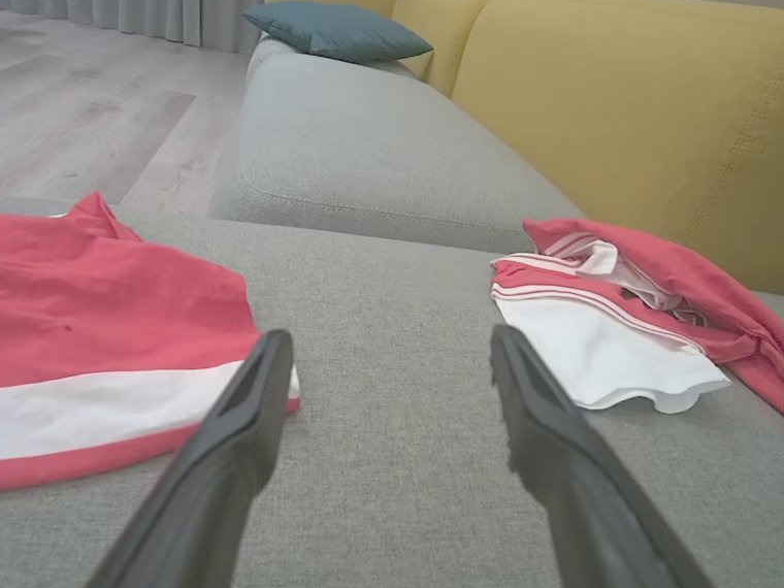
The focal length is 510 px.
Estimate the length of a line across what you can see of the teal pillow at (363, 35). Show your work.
Real size ≈ 64.7 cm
Edge pixels: (245, 12), (431, 49)
Size in pixels = √((431 − 245)² + (49 − 12)²) = 190 px
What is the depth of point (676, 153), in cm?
69.1
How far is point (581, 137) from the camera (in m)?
0.904
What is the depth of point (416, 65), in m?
1.886
